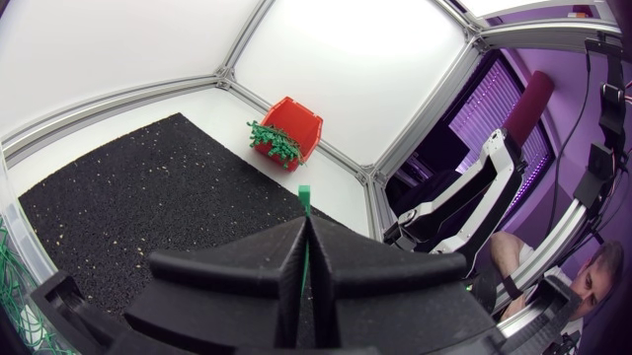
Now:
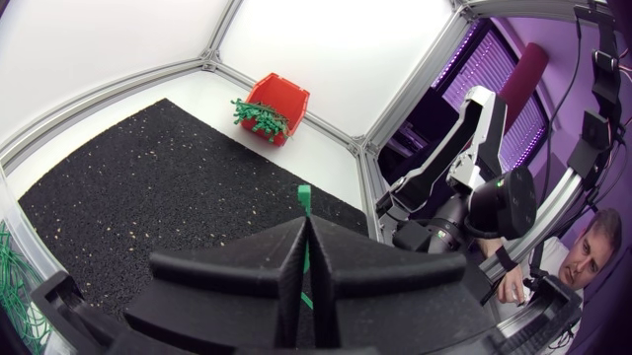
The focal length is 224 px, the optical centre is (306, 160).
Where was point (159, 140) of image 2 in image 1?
[172, 156]
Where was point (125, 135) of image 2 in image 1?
[137, 146]
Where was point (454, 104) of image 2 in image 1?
[460, 133]
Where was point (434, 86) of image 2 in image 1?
[442, 115]
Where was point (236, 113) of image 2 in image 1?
[252, 136]
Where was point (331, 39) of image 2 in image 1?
[346, 67]
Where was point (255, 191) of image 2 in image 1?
[267, 216]
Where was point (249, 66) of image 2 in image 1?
[263, 87]
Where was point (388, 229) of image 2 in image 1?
hidden
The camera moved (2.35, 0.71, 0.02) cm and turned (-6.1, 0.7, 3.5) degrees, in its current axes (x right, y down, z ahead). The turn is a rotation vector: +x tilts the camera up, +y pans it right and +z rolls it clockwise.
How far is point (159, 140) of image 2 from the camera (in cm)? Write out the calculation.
In image 1: (172, 156)
Lens distortion: too large to triangulate
Depth by eye: about 35.9 cm
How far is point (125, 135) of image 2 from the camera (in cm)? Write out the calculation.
In image 1: (137, 146)
Lens distortion: too large to triangulate
Depth by eye: about 31.3 cm
